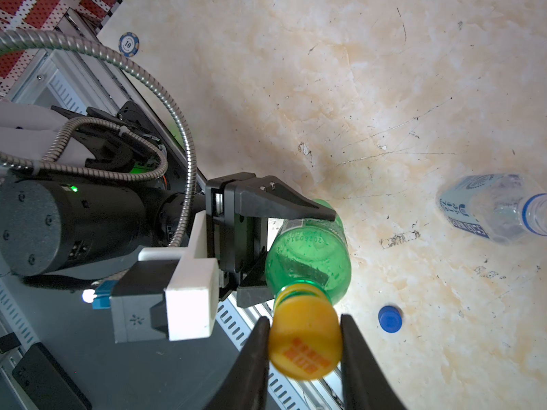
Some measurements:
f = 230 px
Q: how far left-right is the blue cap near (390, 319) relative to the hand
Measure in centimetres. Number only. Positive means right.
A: 12.1
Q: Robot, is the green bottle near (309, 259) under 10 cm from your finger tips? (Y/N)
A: Y.
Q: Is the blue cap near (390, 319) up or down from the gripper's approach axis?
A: down
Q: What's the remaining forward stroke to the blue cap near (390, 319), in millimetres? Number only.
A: 166
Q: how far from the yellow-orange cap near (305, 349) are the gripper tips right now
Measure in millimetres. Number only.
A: 15
